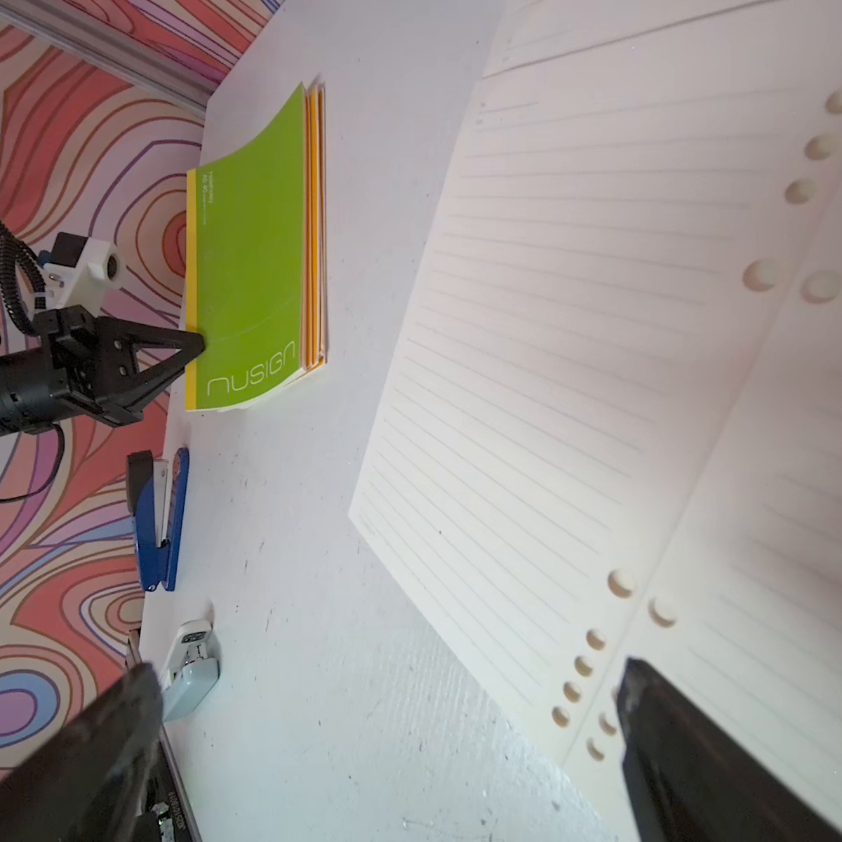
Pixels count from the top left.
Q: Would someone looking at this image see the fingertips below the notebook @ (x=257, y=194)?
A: yes
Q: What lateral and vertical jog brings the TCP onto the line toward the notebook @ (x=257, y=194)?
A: left: 0.125 meters; up: 0.069 meters
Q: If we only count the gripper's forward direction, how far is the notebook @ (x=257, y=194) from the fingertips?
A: about 0.389 meters
